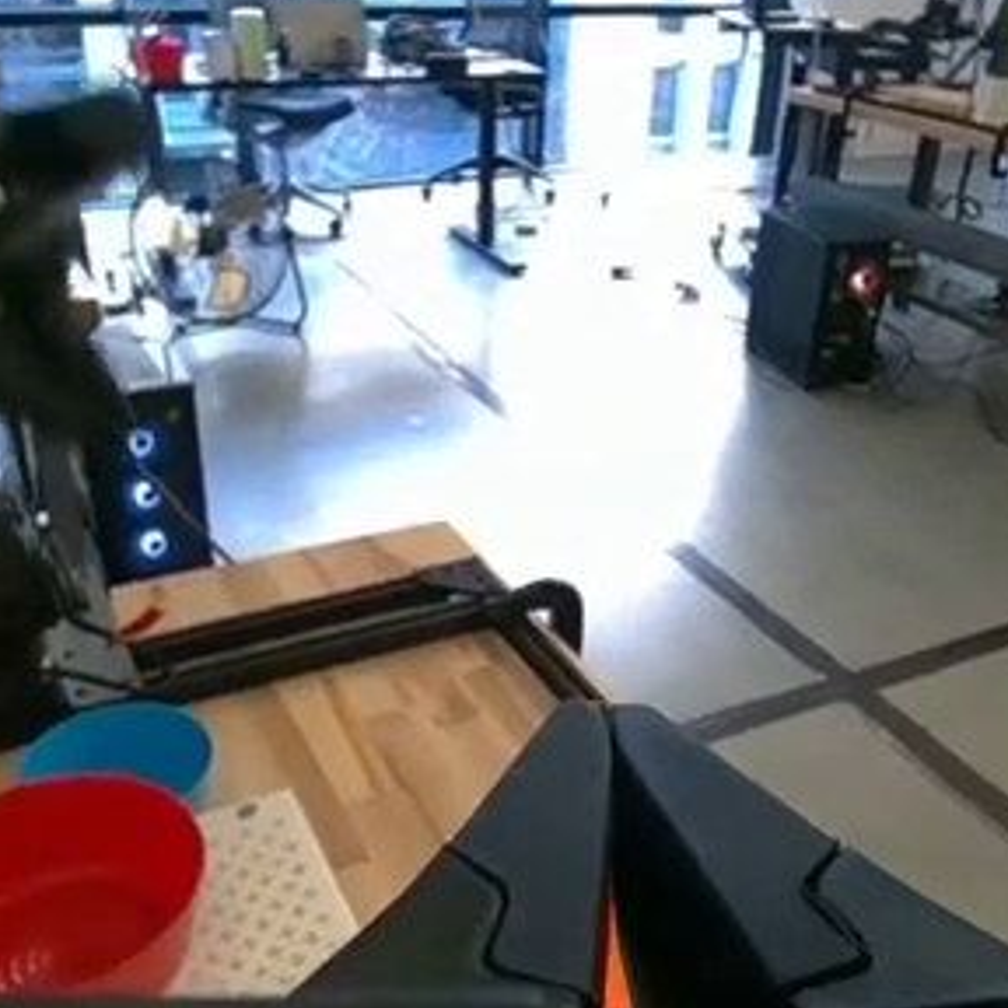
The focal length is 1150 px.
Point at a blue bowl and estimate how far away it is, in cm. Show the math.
Location: (134, 736)
Endpoints: (41, 735), (211, 760)
Size in the image = sqrt((211 - 41)^2 + (760 - 735)^2) = 172 px
Physical size: about 11.1 cm
Distance = focal length * physical size / size in the image = 1150 * 11.1 / 172 = 74.2 cm
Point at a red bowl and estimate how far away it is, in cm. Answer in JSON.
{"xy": [50, 887], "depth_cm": 49.9}
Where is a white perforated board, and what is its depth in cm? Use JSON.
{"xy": [274, 922], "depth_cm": 48.5}
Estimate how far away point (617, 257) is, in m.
5.127
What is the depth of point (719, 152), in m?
5.681
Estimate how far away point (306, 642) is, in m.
0.884
